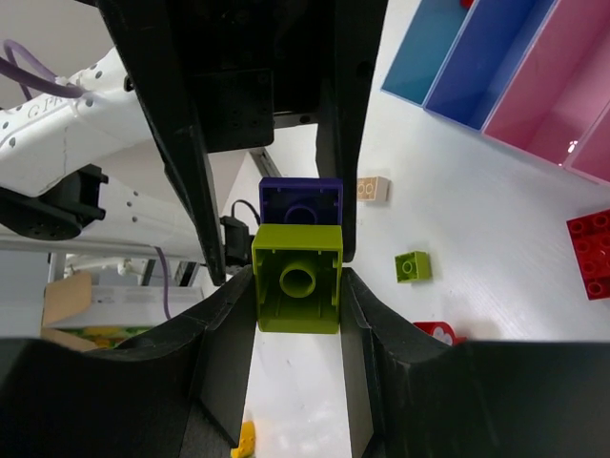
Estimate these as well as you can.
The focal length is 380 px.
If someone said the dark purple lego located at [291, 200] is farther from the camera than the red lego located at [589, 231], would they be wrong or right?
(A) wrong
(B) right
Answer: (A) wrong
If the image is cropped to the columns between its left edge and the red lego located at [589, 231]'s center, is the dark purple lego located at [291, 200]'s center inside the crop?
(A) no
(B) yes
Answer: (B) yes
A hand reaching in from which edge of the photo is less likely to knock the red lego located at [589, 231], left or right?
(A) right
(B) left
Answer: (B) left
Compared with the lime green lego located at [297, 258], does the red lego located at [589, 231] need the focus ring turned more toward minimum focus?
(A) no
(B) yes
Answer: (A) no
